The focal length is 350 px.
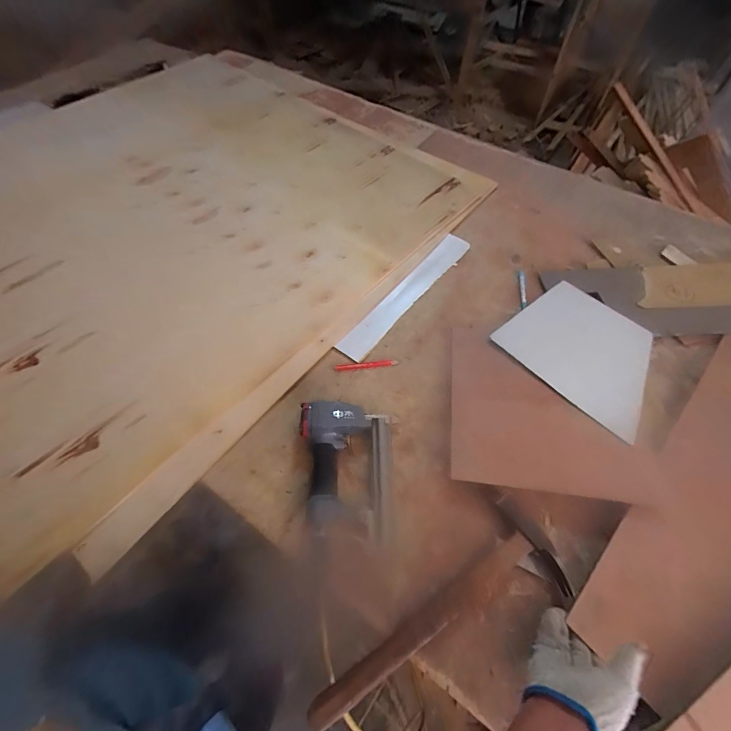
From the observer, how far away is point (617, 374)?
25.08 inches

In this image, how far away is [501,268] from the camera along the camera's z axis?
0.806m

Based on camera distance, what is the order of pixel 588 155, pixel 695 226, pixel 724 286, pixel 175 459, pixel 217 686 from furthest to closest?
1. pixel 588 155
2. pixel 695 226
3. pixel 724 286
4. pixel 175 459
5. pixel 217 686

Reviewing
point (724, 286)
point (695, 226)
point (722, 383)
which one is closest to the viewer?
point (722, 383)

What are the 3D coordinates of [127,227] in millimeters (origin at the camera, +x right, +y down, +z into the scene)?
(-755, -437, 1115)

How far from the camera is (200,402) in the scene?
0.653 m

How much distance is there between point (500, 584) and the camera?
0.483 meters

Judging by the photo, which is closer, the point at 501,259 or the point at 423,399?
the point at 423,399

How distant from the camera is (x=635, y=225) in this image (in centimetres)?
86.9

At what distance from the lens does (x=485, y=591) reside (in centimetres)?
48.4

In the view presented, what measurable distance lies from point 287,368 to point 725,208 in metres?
1.429

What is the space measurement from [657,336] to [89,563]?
1.085 metres

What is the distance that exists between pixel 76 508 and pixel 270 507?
0.986 feet

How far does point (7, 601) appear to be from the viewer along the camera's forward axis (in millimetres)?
487

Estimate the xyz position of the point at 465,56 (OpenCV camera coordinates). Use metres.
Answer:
(0.626, -1.926, 2.198)

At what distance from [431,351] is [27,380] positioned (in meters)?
0.787

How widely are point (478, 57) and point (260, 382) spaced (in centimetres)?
261.5

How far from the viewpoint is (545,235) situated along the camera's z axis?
0.852 meters

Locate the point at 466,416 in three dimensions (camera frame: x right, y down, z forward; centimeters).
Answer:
(17.6, 9.0, 61.4)

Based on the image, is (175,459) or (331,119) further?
(331,119)

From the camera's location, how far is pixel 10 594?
0.493m

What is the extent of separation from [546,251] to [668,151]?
28.44 inches

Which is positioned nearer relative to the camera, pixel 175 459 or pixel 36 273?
pixel 175 459
